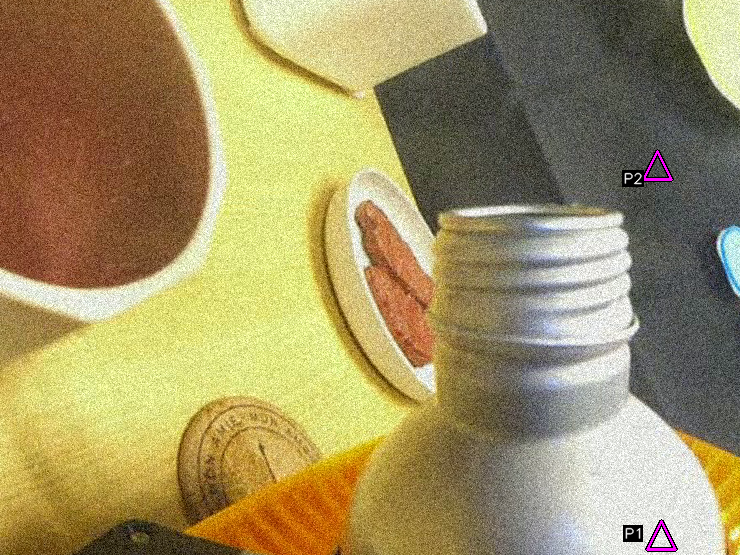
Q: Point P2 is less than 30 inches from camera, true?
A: Yes.
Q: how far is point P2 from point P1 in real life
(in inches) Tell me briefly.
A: Somewhere around 25.3 inches.
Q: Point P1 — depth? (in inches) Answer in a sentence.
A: I'd say 2.6 inches.
